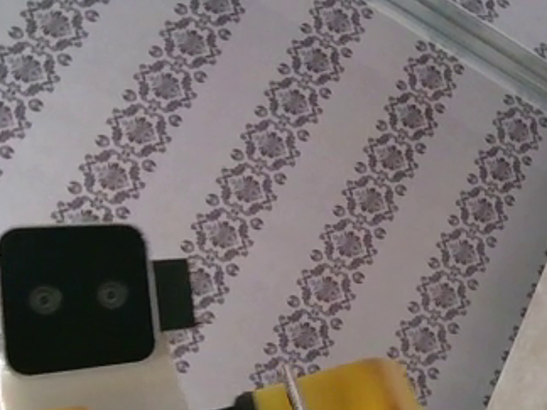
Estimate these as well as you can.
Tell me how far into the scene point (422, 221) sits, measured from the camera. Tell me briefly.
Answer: From the lens, point (422, 221) is about 31.5 inches away.
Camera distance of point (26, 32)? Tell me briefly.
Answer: Point (26, 32) lies at roughly 29.9 inches from the camera.
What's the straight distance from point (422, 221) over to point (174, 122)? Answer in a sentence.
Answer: The segment joining point (422, 221) and point (174, 122) has a length of 12.4 inches.
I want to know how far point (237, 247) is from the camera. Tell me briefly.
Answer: The camera's distance to point (237, 247) comes out to 29.9 inches.
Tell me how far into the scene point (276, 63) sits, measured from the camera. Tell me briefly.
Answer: The distance from the camera to point (276, 63) is 31.7 inches.
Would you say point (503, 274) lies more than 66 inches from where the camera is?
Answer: nope
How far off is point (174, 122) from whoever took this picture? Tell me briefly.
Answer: Point (174, 122) sits 30.4 inches from the camera.
